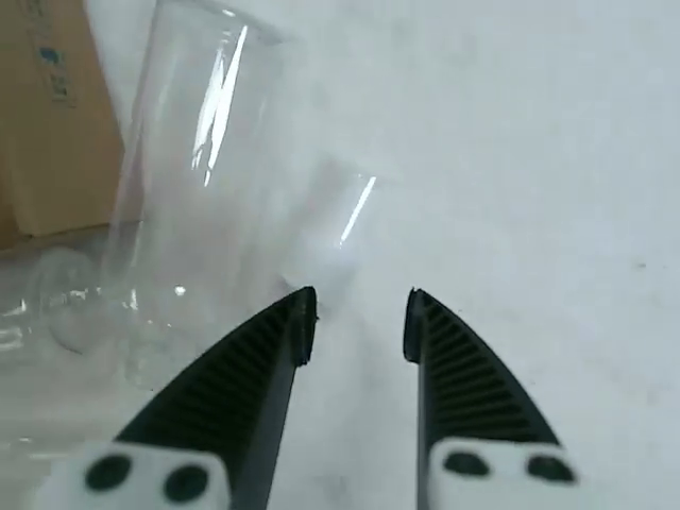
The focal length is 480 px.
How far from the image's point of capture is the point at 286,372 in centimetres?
11.8

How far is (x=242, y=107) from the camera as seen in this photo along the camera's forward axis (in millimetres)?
171

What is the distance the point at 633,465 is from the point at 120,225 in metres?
0.208

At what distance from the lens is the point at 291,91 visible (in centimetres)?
17.2

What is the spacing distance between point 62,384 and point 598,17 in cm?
23.9

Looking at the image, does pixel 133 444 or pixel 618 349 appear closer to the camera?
pixel 133 444

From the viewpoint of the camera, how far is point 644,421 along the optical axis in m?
0.172

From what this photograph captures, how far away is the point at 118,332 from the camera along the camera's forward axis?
18.5cm

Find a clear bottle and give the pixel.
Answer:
[201,180]

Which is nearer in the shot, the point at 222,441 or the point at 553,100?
the point at 222,441

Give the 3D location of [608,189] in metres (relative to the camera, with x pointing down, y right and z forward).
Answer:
(-0.023, 0.089, 0.166)

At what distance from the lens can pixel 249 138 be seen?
0.566 feet

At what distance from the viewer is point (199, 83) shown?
0.170 metres

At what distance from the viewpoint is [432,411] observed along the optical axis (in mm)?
91

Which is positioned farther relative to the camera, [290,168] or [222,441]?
[290,168]

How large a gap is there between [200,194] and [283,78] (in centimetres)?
5.2

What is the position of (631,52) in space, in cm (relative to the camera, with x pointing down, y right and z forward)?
(-6.8, 9.5, 16.1)
